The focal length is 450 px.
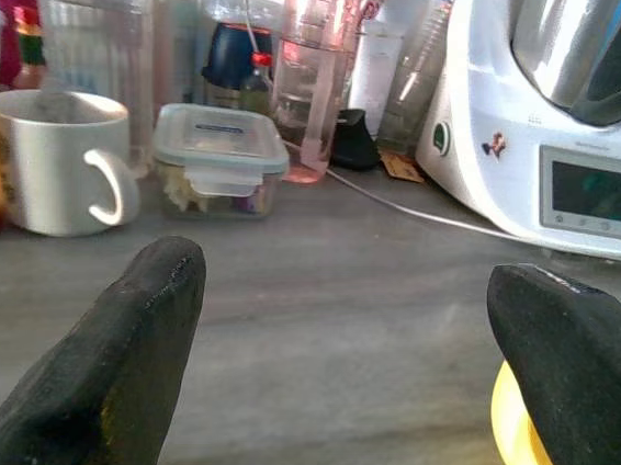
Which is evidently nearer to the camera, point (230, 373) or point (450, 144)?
point (230, 373)

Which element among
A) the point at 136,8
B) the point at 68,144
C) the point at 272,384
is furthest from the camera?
the point at 136,8

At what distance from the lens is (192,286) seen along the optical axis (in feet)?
0.301

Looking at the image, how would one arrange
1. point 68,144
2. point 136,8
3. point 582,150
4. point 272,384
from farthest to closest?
point 582,150 → point 136,8 → point 68,144 → point 272,384

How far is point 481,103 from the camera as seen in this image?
0.438 meters

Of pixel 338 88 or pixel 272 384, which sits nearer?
pixel 272 384

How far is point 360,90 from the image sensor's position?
1.822 ft

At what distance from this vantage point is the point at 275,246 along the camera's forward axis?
0.357 meters

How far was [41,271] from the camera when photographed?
27.8 centimetres

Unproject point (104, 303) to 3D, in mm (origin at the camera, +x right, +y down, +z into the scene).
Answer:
(-33, 11, 71)

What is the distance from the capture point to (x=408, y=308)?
314 millimetres

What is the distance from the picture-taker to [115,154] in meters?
0.303

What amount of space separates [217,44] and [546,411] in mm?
536

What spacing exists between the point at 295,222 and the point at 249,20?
265mm

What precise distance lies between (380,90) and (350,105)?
4.2cm

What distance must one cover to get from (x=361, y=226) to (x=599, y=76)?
276 millimetres

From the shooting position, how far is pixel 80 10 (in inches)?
13.87

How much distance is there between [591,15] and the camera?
1.369 feet

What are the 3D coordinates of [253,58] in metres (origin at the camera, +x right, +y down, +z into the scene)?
(-0.064, -0.197, 0.509)

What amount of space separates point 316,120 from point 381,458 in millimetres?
363

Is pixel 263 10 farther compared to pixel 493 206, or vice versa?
pixel 263 10

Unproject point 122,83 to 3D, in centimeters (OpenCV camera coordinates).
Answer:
(-16.4, -13.0, 39.3)

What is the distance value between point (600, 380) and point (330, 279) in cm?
26.7
